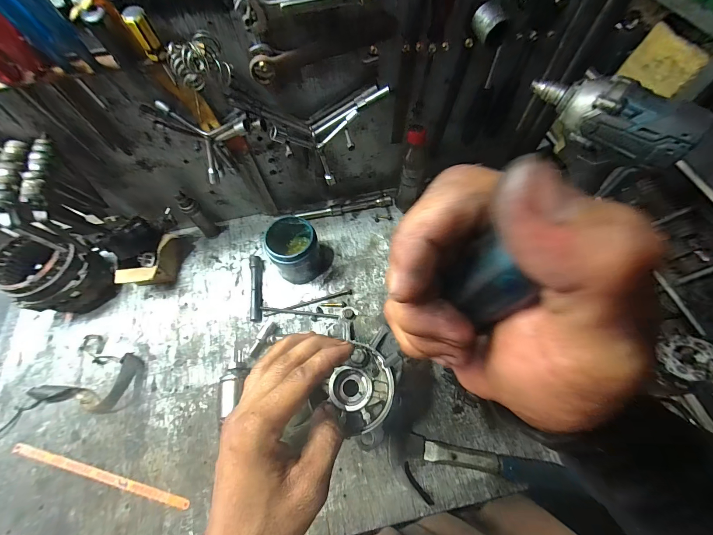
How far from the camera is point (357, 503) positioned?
430mm

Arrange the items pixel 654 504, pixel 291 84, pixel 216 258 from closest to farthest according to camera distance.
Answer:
pixel 654 504
pixel 291 84
pixel 216 258

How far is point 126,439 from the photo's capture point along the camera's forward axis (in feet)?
1.586

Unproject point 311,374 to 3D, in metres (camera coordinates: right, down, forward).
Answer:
(-0.032, 0.077, 0.215)

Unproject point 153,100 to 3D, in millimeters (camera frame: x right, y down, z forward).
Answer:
(-271, -222, 401)

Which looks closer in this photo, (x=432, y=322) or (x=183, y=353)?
(x=432, y=322)

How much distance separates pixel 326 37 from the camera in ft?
1.281

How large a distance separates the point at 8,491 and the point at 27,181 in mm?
472

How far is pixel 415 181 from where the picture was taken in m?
0.578

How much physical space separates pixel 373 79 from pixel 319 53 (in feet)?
0.276

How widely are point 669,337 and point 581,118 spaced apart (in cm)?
32.0

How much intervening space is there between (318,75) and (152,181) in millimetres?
358

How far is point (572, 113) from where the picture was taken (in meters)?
0.334

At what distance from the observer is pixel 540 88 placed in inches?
13.82

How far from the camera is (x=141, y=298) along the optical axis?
1.953 ft

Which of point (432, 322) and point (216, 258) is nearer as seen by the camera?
point (432, 322)

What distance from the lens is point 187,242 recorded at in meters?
0.644

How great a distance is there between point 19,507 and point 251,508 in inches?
22.13

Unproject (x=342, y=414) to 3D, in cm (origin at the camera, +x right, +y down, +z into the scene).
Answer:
(-1.3, 13.4, 27.4)

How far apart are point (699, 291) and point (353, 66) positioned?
138.8cm

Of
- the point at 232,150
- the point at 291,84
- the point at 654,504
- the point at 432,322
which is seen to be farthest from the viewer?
the point at 232,150

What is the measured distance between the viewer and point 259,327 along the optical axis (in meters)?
0.552

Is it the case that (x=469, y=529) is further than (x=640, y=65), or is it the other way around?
(x=640, y=65)
